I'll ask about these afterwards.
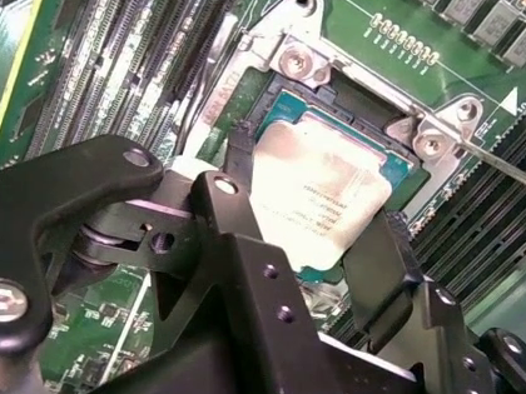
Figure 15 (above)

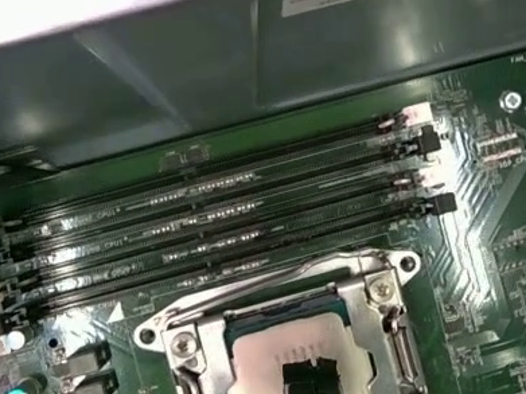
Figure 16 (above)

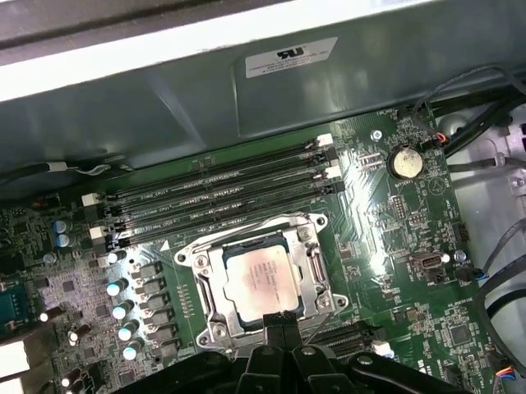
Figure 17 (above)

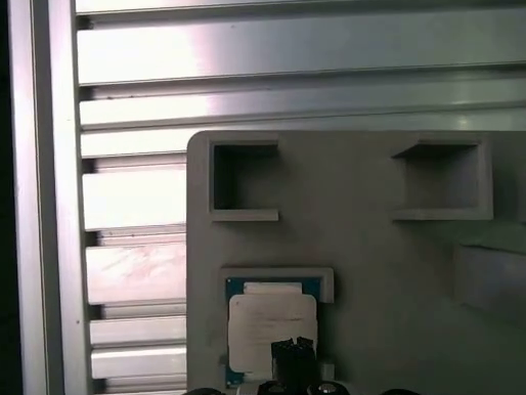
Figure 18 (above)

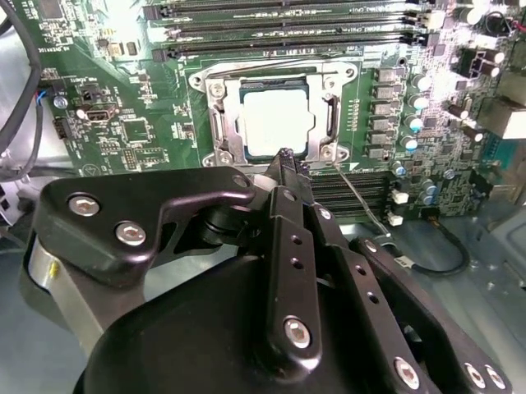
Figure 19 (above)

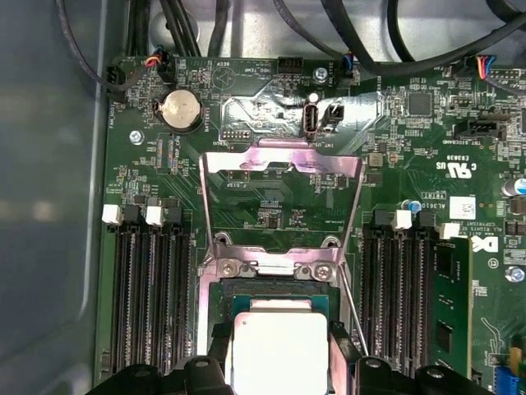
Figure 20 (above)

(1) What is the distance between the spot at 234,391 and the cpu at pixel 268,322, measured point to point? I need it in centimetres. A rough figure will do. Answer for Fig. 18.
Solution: 4 cm
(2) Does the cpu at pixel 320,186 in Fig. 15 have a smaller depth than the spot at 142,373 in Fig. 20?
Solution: No
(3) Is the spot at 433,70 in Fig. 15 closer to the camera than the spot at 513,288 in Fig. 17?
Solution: Yes
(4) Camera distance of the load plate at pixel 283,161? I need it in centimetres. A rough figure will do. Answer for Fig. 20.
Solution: 12 cm
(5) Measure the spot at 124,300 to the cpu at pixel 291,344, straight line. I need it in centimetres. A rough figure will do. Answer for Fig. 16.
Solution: 6 cm
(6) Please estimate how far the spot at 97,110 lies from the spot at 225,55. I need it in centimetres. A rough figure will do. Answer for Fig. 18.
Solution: 8 cm
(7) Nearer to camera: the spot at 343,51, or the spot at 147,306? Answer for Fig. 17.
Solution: The spot at 343,51
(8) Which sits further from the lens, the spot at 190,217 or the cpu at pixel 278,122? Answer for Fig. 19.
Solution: The cpu at pixel 278,122
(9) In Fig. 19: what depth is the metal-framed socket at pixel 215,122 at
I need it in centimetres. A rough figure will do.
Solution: 21 cm
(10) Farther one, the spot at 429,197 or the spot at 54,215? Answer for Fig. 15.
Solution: The spot at 429,197
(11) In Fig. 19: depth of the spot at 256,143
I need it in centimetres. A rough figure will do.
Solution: 21 cm
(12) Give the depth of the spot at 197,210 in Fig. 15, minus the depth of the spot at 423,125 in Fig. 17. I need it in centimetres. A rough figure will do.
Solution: -11 cm
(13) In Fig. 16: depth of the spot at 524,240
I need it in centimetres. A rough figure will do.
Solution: 19 cm
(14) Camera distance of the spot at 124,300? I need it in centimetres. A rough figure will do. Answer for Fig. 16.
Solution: 19 cm
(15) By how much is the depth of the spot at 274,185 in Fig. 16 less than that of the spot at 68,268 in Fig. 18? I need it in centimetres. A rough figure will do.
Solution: 3 cm
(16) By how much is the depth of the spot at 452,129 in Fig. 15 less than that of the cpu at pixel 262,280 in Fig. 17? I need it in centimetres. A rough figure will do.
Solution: 6 cm
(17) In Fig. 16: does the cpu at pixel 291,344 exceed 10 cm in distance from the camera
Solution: Yes
